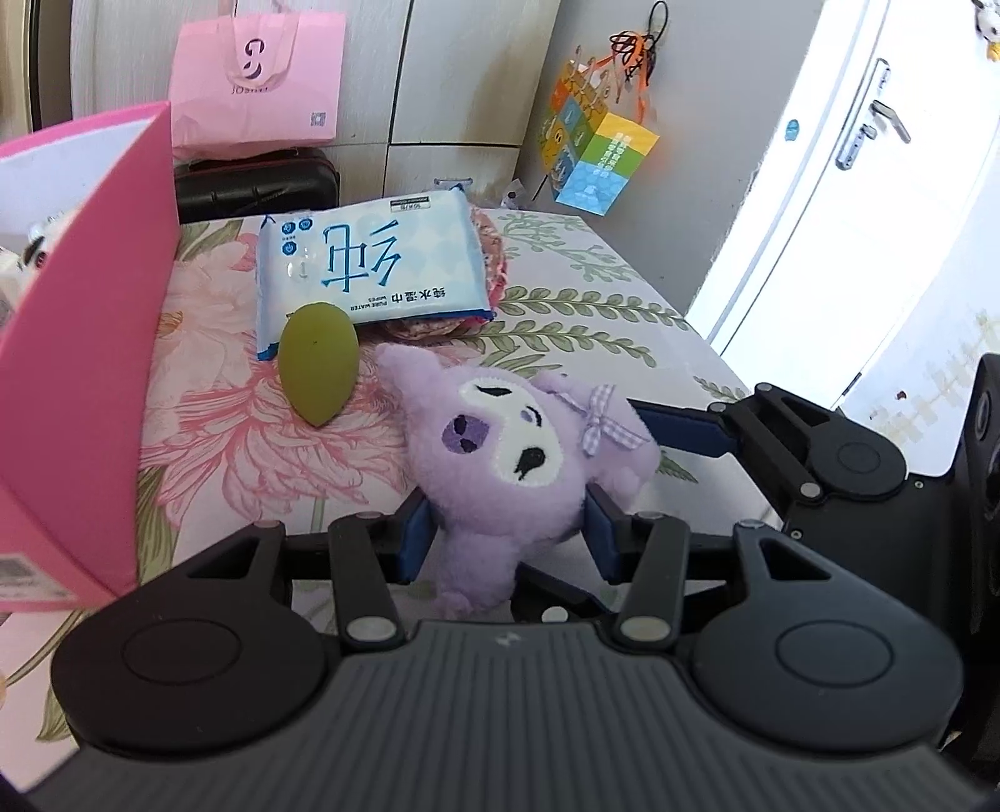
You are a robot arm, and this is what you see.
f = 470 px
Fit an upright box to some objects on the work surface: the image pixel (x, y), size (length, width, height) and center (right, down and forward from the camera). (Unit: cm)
- green makeup sponge: [317, 357]; [4.4, 3.7, 3.7]; [-8.4, -1.5, 20.3] cm

